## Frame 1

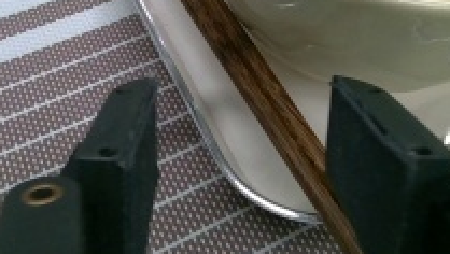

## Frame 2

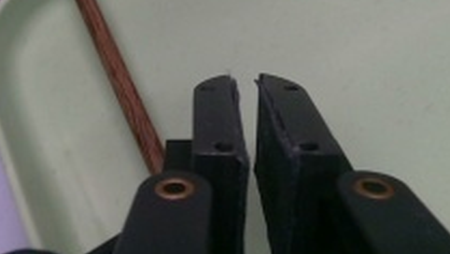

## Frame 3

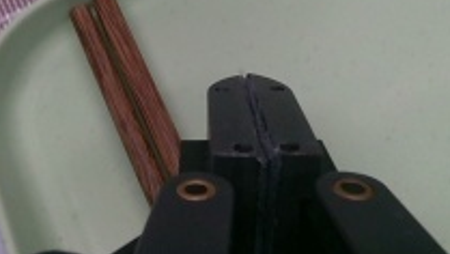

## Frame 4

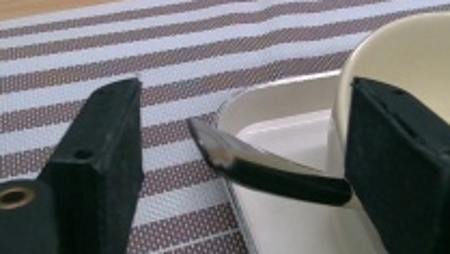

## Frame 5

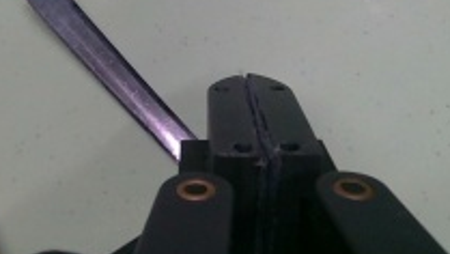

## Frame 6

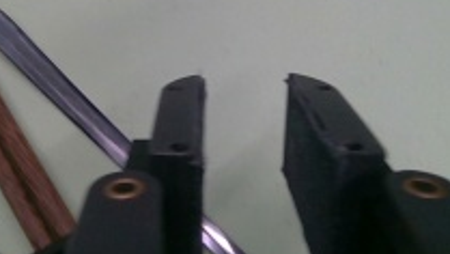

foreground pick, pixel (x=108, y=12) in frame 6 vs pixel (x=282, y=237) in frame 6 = pixel (x=282, y=237) in frame 6
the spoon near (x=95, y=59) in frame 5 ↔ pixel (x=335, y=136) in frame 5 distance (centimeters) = 6.5
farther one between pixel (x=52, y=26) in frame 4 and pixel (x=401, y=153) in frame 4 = pixel (x=52, y=26) in frame 4
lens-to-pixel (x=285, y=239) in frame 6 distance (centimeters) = 13.2
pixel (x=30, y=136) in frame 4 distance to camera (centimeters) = 19.7
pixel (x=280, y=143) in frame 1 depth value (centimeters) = 12.5
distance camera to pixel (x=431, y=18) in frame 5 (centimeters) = 13.0
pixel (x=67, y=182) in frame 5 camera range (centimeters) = 11.2
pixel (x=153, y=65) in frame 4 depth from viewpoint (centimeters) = 23.2
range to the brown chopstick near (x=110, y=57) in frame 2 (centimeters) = 14.0
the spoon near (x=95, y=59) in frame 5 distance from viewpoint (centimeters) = 12.1
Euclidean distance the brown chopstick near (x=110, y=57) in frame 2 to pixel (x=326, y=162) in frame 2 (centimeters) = 8.6
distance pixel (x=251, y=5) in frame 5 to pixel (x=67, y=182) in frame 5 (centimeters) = 6.8
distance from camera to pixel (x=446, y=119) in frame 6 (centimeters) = 15.0
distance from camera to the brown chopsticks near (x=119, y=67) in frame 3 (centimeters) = 13.1
